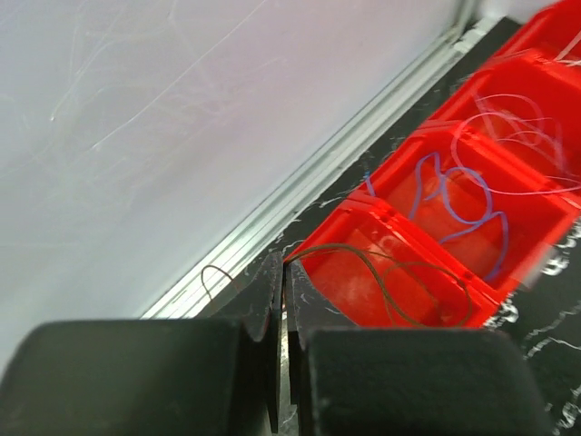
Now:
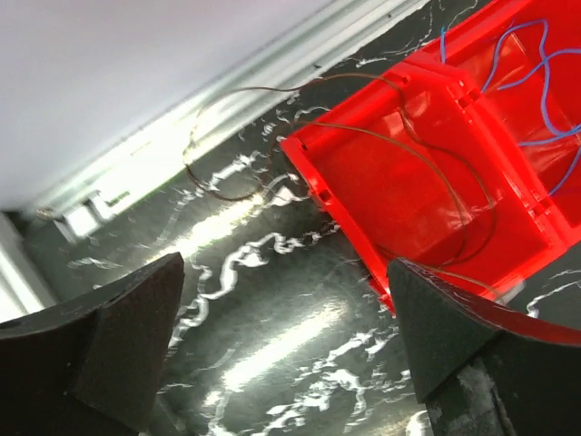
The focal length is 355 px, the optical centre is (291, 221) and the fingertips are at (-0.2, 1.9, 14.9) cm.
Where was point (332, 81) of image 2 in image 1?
[305, 220]
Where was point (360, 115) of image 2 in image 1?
[324, 241]
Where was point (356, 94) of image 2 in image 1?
[319, 227]
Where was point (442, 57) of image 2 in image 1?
[370, 191]
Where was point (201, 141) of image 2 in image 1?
[219, 281]
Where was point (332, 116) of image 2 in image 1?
[305, 246]
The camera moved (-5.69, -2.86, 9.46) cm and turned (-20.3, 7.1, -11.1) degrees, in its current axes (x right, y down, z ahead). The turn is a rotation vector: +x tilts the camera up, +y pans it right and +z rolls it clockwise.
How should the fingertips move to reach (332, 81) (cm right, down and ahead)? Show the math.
Match in image 1: (305, 220)
Lens distortion: small
Without the rotation = (305, 220) rotated by (20.3, -7.1, 11.1) degrees = (273, 88)
Disparity in x = 273 - 332 = -59 px
Pixels from centre = 273 - 291 = -18 px
Depth = (focal length · move right - pixels from centre · move ahead) / disparity = (355 · (-5.69) - (-18) · 9.46) / (-59) = (-2019.95 - (-170.28)) / (-59) = -1849.67 / (-59) = 31.4 cm
Right of the camera = (x - centre x) · depth / focal length = (332 - 291) · 31.4 / 355 = 3.6 cm
Down from the camera = (y - centre y) · depth / focal length = (81 - 221) · 31.4 / 355 = -12.4 cm
From the fingertips = (right, down, depth) - fingertips = (3.6, -12.4, 31.4) - (-0.2, 1.9, 14.9) = (3.8, -14.3, 16.5) cm
Is that point where the fingertips would close? no
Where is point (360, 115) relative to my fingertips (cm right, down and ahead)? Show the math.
Match in image 1: (324, 241)
Lens distortion: small
Without the rotation = (324, 241) rotated by (20.3, -7.1, 11.1) degrees = (288, 115)
Disparity in x = 288 - 360 = -72 px
Pixels from centre = 288 - 291 = -3 px
Depth = (focal length · move right - pixels from centre · move ahead) / disparity = (355 · (-5.69) - (-3) · 9.46) / (-72) = (-2019.95 - (-28.38)) / (-72) = -1991.57 / (-72) = 27.7 cm
Right of the camera = (x - centre x) · depth / focal length = (360 - 291) · 27.7 / 355 = 5.4 cm
Down from the camera = (y - centre y) · depth / focal length = (115 - 221) · 27.7 / 355 = -8.3 cm
From the fingertips = (right, down, depth) - fingertips = (5.4, -8.3, 27.7) - (-0.2, 1.9, 14.9) = (5.6, -10.2, 12.8) cm
Is that point where the fingertips would close? no
